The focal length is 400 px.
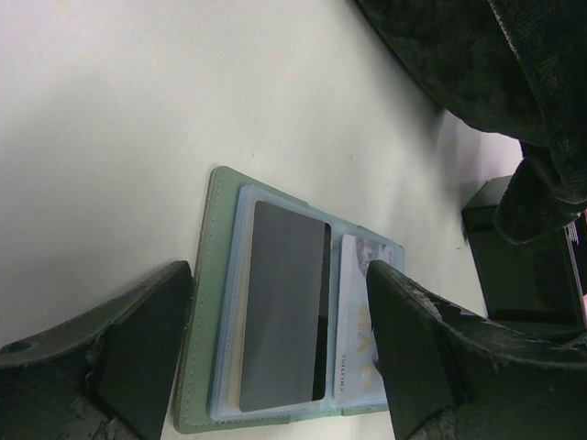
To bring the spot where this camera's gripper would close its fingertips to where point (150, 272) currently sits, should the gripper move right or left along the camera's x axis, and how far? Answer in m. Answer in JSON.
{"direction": "left", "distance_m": 0.045}

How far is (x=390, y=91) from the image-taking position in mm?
291

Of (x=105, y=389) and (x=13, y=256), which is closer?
(x=105, y=389)

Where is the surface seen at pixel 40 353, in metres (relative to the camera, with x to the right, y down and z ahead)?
(-0.044, 0.023, 0.068)

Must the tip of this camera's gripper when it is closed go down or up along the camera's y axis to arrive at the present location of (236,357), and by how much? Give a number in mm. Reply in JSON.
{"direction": "down", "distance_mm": 35}

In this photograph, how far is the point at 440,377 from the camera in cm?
8.2

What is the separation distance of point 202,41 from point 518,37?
155 mm

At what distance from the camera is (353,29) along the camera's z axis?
0.264 m

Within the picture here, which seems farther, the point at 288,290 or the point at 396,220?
the point at 396,220

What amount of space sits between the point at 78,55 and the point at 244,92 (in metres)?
0.074

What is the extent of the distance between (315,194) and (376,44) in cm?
14.0

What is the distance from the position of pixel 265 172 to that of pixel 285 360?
0.086m

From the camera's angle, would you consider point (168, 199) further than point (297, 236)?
No

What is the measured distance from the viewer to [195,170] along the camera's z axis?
0.161m

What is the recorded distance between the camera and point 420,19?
239mm

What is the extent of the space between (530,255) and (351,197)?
194 millimetres

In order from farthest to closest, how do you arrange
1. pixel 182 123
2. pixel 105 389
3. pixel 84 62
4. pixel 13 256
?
pixel 182 123, pixel 84 62, pixel 13 256, pixel 105 389

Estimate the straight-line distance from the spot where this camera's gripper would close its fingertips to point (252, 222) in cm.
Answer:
3.0

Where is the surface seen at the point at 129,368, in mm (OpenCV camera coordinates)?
(-38, 34, 89)

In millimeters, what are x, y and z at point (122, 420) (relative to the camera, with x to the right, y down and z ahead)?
(-38, 44, 85)

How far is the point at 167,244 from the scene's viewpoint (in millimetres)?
147

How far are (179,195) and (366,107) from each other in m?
0.159

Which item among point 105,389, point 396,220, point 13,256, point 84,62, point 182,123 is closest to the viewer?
point 105,389

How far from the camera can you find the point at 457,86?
26.9 centimetres

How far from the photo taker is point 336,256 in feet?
0.678

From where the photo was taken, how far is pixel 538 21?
195mm

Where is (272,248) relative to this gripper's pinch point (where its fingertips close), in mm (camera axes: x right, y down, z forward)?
(-3, -6, 26)
